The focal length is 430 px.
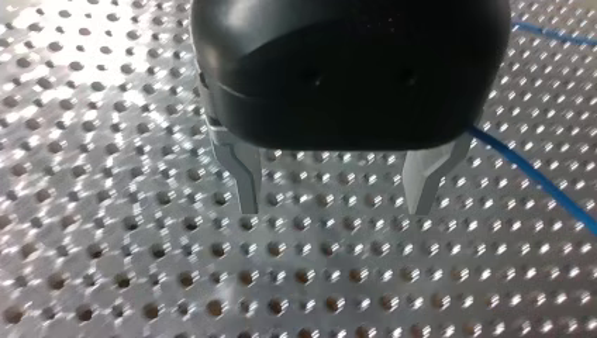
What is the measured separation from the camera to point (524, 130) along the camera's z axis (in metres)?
0.295

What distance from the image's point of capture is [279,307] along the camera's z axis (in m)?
0.207

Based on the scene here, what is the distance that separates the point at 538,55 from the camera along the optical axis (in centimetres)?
33.6

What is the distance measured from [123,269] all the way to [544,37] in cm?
35.1

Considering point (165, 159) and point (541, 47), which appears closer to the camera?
point (165, 159)

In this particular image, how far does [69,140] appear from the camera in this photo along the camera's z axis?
230mm

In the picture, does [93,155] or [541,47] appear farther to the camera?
[541,47]

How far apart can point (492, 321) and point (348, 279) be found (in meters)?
0.078

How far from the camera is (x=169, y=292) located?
20.2 cm

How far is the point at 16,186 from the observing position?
21.3 cm

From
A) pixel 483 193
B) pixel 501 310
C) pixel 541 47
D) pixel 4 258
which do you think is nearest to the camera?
pixel 4 258

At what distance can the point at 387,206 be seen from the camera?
0.804 ft

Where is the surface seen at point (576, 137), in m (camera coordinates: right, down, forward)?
(0.190, -0.031, 0.298)

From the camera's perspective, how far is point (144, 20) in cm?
28.0

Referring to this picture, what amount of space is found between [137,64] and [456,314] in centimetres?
23.3

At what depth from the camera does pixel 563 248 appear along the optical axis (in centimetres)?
25.3

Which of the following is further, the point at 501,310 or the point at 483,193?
the point at 483,193

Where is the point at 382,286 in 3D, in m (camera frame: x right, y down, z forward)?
(0.041, 0.054, 0.222)

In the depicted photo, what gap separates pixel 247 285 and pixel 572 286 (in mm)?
182

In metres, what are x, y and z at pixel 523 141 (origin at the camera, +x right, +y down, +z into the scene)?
(0.148, -0.027, 0.289)

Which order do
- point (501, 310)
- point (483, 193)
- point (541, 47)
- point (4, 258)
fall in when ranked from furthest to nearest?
point (541, 47) > point (483, 193) > point (501, 310) > point (4, 258)

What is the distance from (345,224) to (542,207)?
0.419 ft

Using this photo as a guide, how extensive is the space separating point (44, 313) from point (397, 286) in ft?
0.547
